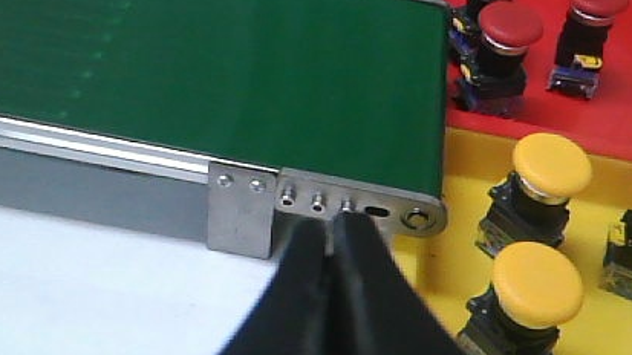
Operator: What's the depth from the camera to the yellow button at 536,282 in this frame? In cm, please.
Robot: About 31.0 cm.
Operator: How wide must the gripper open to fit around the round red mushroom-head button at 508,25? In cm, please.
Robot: About 3.5 cm.
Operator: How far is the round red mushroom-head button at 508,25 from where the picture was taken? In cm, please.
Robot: About 43.7 cm.
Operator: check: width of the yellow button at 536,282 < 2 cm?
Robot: No.
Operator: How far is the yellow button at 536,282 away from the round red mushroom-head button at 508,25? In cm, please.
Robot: About 17.1 cm.
